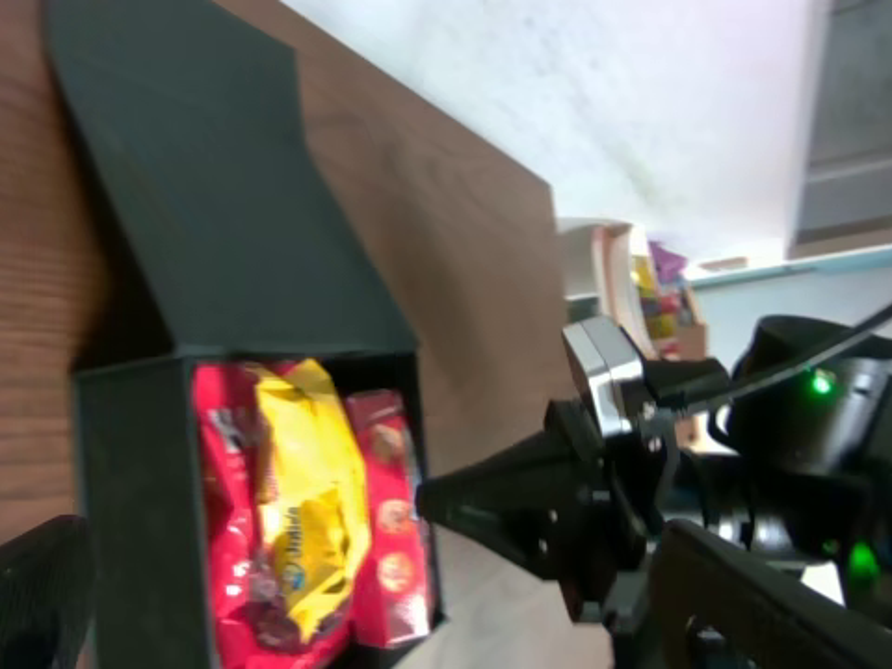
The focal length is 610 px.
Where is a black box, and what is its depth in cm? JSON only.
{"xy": [255, 279], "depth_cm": 30.9}
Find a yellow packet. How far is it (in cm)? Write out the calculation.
Pixel: (313, 498)
Endpoints: (299, 365), (324, 615)
Span in the image = √((324 − 299)² + (615 − 365)²) = 251 px
Physical span ≈ 12.0 cm
Distance = focal length × physical span / span in the image = 610 × 12.0 / 251 = 29.2 cm
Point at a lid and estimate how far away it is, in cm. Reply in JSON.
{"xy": [175, 77], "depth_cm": 36.1}
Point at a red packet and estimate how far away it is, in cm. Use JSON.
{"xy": [391, 597], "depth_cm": 33.4}
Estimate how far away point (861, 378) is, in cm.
25.3
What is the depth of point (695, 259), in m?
1.888
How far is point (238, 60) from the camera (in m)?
0.414
